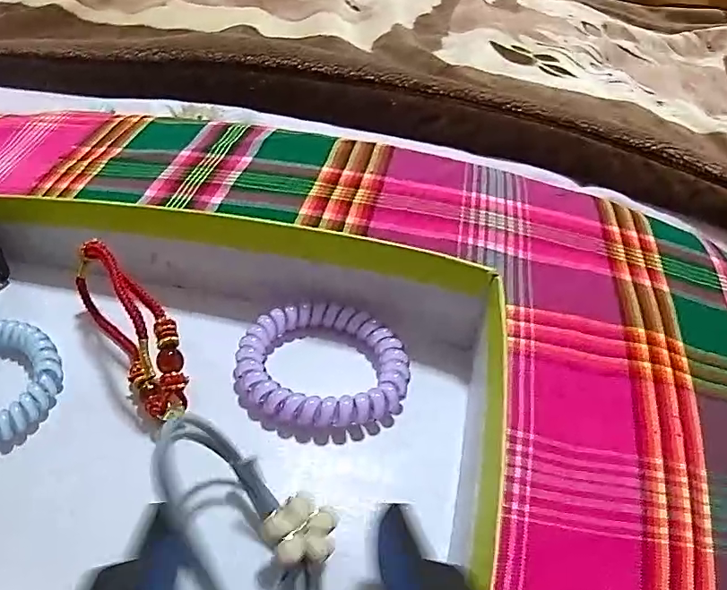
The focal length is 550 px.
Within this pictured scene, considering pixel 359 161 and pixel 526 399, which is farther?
pixel 359 161

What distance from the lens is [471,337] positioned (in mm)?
179

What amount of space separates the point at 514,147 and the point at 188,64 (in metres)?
0.275

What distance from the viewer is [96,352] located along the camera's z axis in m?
0.169

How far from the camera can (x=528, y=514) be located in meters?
0.144

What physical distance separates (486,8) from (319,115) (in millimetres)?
743

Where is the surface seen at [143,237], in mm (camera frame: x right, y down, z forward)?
(-77, -22, 186)

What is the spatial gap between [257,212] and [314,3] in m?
0.697

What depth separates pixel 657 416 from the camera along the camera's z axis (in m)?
0.174

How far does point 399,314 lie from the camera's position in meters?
0.182

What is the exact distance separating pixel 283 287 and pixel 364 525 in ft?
0.279

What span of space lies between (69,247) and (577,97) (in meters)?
0.551

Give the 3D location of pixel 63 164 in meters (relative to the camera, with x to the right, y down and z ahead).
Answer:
(-0.161, -0.078, 0.267)

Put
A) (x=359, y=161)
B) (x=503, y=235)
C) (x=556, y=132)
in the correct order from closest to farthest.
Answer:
(x=503, y=235), (x=359, y=161), (x=556, y=132)

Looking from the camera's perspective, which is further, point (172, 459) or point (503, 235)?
point (503, 235)

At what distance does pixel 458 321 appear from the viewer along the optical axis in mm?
179

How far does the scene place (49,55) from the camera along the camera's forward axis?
0.459 meters

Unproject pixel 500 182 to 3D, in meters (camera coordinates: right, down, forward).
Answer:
(0.071, -0.059, 0.276)

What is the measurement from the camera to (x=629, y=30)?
1072mm

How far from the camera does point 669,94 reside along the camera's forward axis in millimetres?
780

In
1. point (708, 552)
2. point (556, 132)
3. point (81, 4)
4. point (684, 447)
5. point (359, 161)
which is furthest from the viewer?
point (81, 4)

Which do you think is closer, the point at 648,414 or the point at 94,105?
the point at 648,414

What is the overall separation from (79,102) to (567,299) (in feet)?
1.475
